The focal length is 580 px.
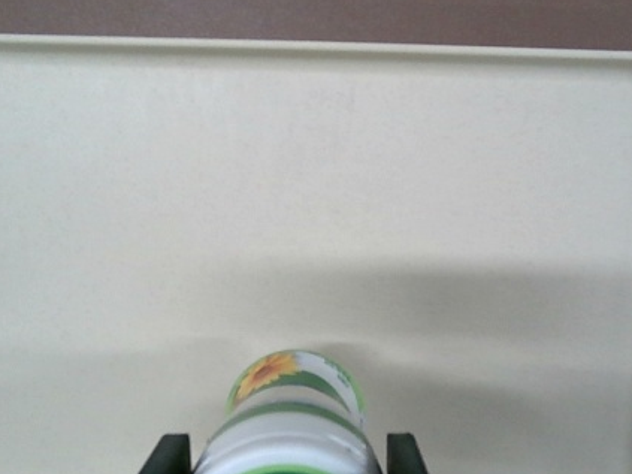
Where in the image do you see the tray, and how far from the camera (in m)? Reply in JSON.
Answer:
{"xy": [66, 198], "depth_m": 0.253}

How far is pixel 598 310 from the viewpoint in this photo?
0.825 ft

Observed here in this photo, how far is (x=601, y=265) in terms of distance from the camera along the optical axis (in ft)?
0.818

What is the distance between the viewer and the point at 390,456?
0.133 m

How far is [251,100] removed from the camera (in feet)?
0.808

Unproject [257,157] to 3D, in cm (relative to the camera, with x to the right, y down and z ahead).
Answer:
(-2.5, -3.4, 24.9)

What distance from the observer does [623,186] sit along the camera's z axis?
0.804ft

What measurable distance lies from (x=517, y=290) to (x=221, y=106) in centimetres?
15.1

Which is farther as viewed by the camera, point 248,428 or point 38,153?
point 38,153

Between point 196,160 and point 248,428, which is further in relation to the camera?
point 196,160

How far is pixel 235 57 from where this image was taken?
24.4 centimetres

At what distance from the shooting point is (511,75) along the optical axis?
241 mm

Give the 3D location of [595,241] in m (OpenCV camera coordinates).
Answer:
(0.122, 0.002, 0.248)

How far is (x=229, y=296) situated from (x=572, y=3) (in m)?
0.191

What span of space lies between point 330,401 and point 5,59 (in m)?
0.200

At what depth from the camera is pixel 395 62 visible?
243 millimetres

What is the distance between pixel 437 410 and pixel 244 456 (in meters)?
0.150
